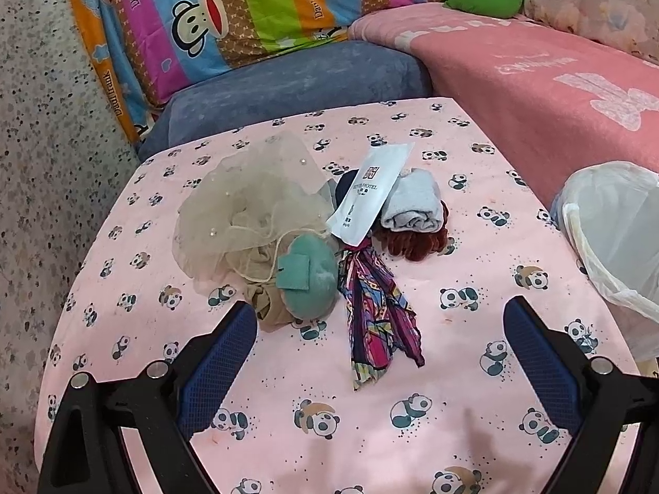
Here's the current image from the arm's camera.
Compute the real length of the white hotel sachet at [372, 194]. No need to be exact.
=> 11 cm
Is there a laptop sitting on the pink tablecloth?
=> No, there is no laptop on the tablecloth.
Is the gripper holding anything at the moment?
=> No, its jaws are open and not holding anything.
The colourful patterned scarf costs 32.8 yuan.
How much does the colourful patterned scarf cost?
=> The colourful patterned scarf costs 32.8 yuan.
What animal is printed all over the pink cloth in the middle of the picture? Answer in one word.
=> Panda
